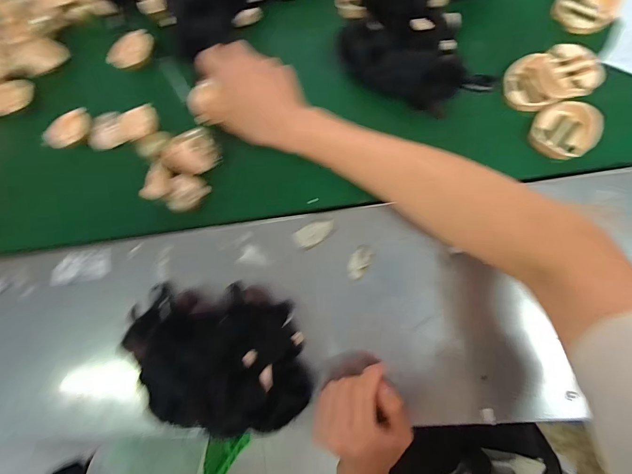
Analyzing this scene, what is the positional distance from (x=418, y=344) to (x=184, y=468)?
45.8 cm

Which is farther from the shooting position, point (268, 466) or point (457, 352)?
point (268, 466)

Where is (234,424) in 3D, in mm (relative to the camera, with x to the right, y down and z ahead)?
(-79, 181, 299)

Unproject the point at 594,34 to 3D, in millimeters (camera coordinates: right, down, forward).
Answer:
(308, -224, 344)

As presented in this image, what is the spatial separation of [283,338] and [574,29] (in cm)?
47.3

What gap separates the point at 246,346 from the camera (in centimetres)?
32.2

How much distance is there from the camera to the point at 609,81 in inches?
13.90

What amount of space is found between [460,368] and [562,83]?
330 millimetres

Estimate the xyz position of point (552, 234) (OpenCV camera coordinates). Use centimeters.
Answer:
(16.4, -0.1, 21.5)

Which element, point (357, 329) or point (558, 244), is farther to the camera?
point (357, 329)

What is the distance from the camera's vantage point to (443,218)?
0.262 m

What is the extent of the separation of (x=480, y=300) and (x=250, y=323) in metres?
0.265

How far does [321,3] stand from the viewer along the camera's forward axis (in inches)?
16.19

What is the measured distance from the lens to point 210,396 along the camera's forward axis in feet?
0.987

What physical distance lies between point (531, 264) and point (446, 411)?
241mm

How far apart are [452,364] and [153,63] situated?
21.99 inches

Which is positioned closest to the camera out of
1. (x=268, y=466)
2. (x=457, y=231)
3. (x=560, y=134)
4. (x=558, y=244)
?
(x=558, y=244)

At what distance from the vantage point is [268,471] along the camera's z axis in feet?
3.442

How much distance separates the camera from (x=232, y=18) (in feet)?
1.267

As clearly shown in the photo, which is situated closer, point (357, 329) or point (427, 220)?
point (427, 220)

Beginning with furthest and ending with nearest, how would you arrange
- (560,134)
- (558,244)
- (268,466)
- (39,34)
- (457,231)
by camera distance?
(268,466), (39,34), (560,134), (457,231), (558,244)

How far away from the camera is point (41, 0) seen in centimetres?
42.7

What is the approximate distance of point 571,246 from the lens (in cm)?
21.0
